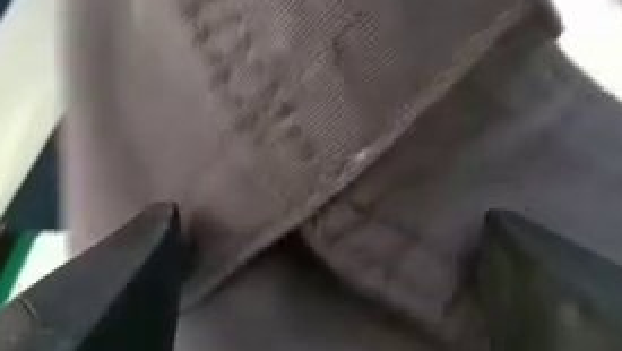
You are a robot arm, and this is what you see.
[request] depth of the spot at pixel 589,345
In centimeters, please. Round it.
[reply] 8 centimeters
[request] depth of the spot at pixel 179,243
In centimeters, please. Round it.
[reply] 10 centimeters
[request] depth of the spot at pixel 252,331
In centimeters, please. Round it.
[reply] 12 centimeters
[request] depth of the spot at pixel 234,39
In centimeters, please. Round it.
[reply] 12 centimeters
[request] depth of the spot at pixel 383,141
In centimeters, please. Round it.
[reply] 12 centimeters
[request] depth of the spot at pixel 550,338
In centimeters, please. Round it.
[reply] 9 centimeters
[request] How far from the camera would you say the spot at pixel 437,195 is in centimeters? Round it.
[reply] 12 centimeters
